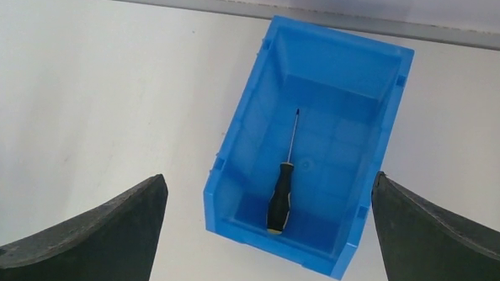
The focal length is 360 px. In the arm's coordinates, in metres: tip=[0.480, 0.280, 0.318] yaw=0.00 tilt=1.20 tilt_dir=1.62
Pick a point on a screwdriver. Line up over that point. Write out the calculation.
Screwdriver: pixel (279, 204)
Going straight down, the gripper lands at: (301, 232)
Error right in the image ≈ -0.024 m
Error up in the image ≈ 0.030 m
Image right, in the arm's axes = (cos(yaw), sin(yaw)) = (cos(0.00), sin(0.00)) = (1.000, 0.000)
Image up, in the arm's axes = (-sin(yaw), cos(yaw)) = (0.000, 1.000)
Move = error right × image right + error up × image up = -0.024 × (1.000, 0.000) + 0.030 × (0.000, 1.000) = (-0.024, 0.030) m
Target = tip + move = (0.480, 0.280) + (-0.024, 0.030) = (0.456, 0.310) m
Length of the move = √((-0.024)² + 0.030²) = 0.038 m
Lined up to begin with (within 0.02 m)? 0.038 ≥ 0.02, so no
